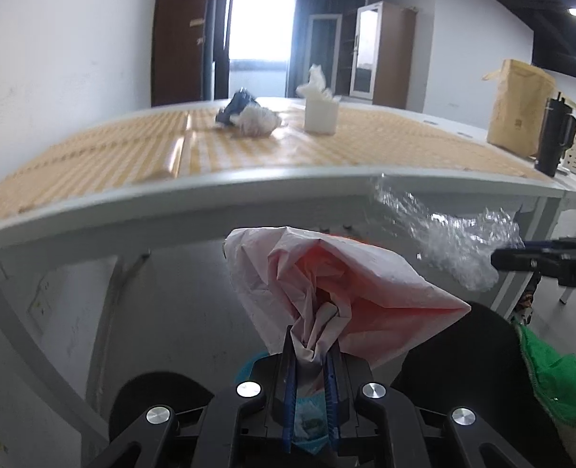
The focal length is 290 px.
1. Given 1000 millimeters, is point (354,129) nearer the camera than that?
Yes
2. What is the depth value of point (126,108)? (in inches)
58.0 inches
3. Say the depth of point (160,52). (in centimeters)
196.6 centimeters
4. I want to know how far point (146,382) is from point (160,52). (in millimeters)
2603 millimeters
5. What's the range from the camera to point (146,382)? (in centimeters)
27.3 centimeters
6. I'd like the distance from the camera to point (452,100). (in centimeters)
236.3 centimeters
